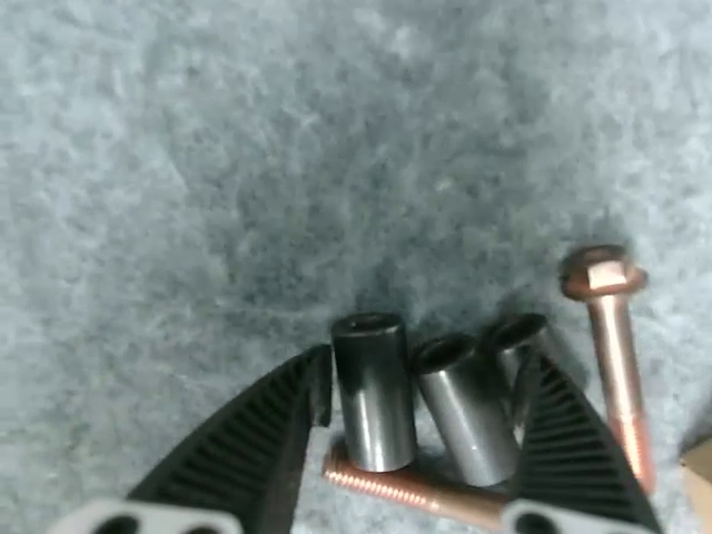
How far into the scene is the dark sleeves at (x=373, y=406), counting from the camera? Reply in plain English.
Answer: 4.6 in or so.
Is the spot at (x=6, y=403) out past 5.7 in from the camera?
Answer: nope
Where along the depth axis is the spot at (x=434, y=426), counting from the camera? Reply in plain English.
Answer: Depth: 5.3 in.
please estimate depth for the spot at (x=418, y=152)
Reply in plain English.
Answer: Maybe 4.6 in.
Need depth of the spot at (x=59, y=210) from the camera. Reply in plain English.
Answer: 4.2 in or so.
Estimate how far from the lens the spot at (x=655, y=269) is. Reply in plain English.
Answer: Roughly 5.3 in from the viewpoint.
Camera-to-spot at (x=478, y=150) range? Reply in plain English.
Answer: About 4.7 in from the camera.
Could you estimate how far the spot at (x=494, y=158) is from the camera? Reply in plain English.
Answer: Maybe 4.8 in.
